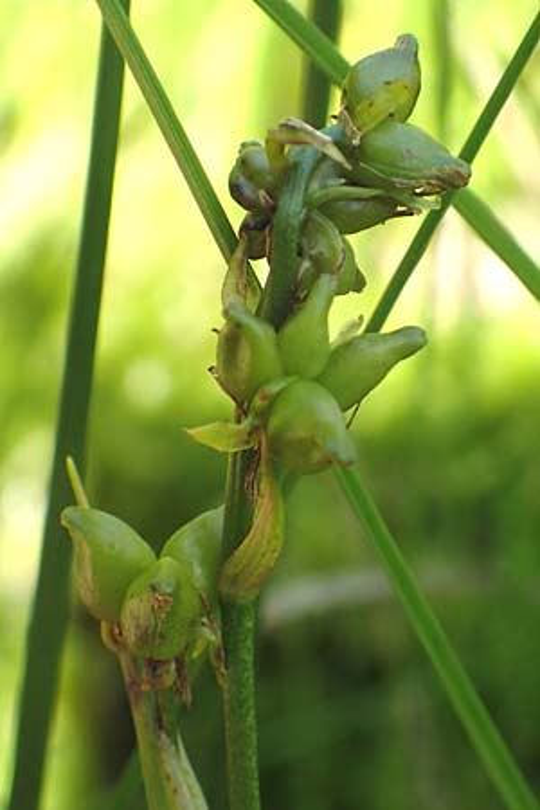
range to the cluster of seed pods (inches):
6.4
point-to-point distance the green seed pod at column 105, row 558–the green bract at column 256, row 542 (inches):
0.5
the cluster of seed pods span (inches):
1.7
